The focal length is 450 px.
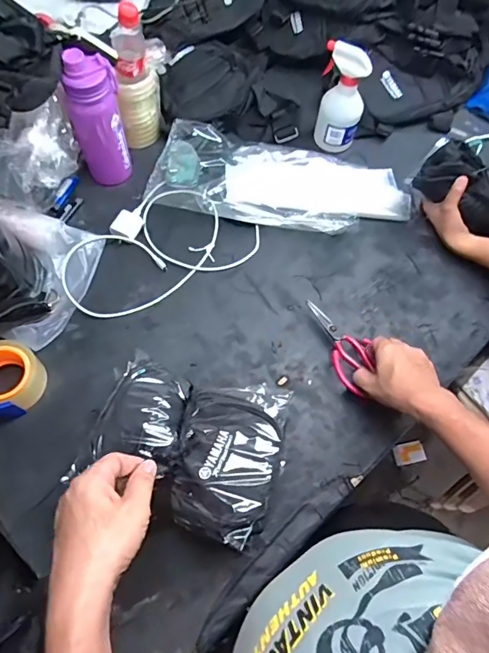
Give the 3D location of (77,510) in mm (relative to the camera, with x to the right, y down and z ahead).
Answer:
(-141, 154, 378)

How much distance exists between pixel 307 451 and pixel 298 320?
0.215m

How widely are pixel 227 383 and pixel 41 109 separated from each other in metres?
0.495

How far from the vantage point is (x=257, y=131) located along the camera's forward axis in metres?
0.884

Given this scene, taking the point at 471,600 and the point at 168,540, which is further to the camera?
the point at 168,540

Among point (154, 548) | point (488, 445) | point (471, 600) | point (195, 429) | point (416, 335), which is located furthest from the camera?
point (416, 335)

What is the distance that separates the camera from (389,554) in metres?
0.347

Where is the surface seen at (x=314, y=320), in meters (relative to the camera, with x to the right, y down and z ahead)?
(0.117, -0.010, 0.755)

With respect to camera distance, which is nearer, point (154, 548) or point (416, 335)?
point (154, 548)

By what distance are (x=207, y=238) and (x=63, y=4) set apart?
1.917 feet

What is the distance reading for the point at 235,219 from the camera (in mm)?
806

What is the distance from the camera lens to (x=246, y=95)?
2.899 feet

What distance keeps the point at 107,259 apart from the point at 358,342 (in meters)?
0.436

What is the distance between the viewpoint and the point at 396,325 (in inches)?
29.74

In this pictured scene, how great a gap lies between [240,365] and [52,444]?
0.295m

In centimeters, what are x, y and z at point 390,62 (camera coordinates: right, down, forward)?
(29.2, -53.0, 90.3)

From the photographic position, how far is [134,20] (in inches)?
25.85

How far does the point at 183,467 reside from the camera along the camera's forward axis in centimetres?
53.4

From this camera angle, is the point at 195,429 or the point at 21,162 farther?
the point at 21,162

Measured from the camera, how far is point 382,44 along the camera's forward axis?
35.34 inches

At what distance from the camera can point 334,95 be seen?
0.809 meters

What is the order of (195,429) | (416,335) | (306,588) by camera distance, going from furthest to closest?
1. (416,335)
2. (195,429)
3. (306,588)

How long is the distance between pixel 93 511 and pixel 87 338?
0.388m
